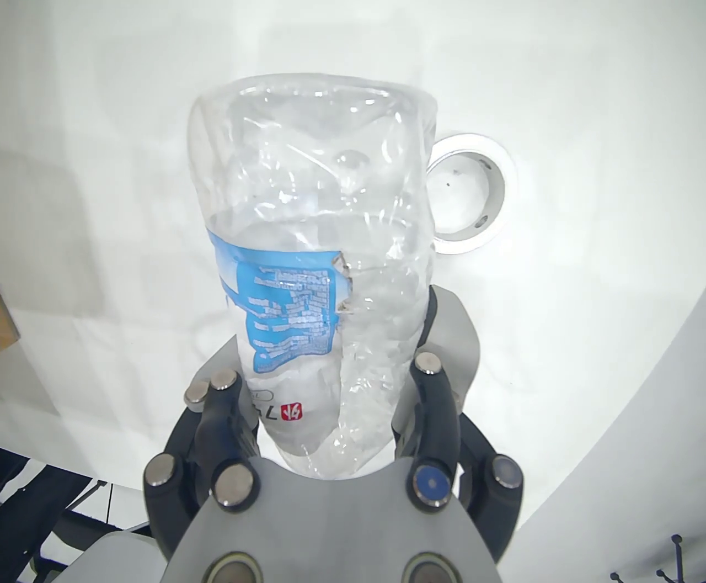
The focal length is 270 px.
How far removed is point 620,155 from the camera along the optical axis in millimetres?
113

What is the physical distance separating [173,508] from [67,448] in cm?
34.4

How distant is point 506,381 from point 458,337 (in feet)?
0.35

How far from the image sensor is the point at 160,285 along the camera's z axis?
164mm

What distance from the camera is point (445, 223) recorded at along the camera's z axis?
0.13 m

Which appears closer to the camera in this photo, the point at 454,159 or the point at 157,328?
the point at 454,159

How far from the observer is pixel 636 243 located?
0.13 meters

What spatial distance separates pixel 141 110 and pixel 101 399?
23.2 cm

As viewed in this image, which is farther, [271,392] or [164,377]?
[164,377]

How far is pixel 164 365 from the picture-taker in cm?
19.4

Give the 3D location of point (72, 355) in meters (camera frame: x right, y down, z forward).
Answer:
(-0.217, 0.049, 0.199)

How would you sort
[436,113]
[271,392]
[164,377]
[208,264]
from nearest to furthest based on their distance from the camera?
[271,392]
[436,113]
[208,264]
[164,377]

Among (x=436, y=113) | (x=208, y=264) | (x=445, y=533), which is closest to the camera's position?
(x=445, y=533)

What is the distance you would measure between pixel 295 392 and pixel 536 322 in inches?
5.70

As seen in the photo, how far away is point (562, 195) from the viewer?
0.405ft

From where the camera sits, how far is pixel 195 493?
0.07 metres

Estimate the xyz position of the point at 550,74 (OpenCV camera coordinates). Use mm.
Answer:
(85, -93, 103)

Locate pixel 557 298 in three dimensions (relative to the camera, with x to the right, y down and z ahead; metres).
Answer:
(0.117, 0.003, 0.147)

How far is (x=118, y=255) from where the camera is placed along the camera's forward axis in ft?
0.52

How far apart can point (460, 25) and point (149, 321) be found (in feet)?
0.77

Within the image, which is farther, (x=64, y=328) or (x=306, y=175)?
(x=64, y=328)

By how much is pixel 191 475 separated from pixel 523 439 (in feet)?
0.73

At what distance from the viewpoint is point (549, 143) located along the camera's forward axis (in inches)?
4.50
